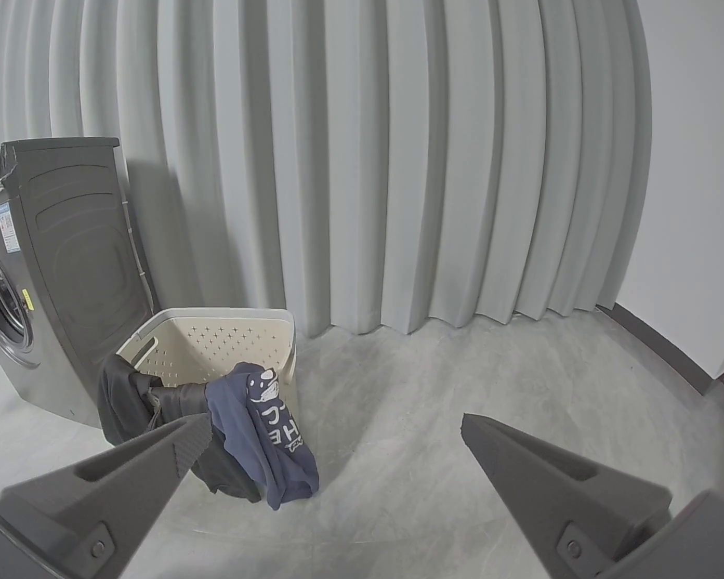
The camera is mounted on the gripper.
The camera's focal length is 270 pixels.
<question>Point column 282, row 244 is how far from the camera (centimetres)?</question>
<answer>95.4 centimetres</answer>
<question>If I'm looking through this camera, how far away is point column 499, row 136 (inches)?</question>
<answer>32.8 inches</answer>
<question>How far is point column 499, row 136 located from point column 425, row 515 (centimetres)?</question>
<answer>115.0 centimetres</answer>
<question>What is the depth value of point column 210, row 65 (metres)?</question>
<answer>0.654 metres</answer>
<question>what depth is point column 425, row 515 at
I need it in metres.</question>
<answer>0.498 metres</answer>
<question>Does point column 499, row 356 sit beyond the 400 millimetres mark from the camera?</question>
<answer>yes</answer>
